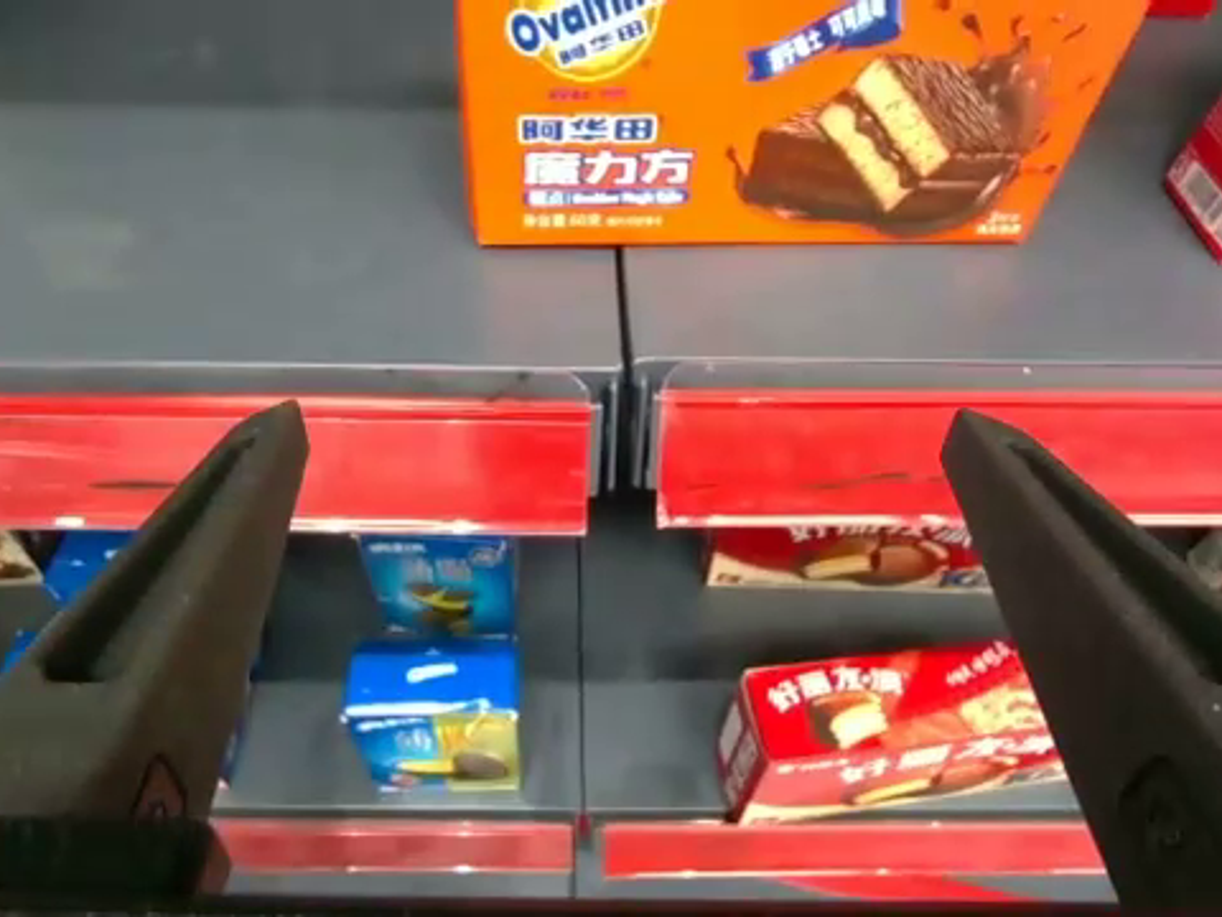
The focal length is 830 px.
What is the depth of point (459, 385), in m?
0.233
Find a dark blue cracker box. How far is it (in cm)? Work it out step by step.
Pixel: (431, 704)
Opposite edges: (344, 714), (518, 714)
Apparent span = 518 - 344 = 174 px
Actual span: about 9.8 cm
Distance from the camera = focal length * actual span / apparent span = 830 * 9.8 / 174 = 46.7 cm
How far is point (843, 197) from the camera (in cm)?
25.4
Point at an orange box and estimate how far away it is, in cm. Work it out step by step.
Pixel: (681, 118)
Opposite edges: (467, 122), (1085, 122)
Apparent span = 1085 - 467 = 618 px
Actual span: about 17.5 cm
Distance from the camera = focal length * actual span / apparent span = 830 * 17.5 / 618 = 23.5 cm
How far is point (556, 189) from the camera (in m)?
0.248
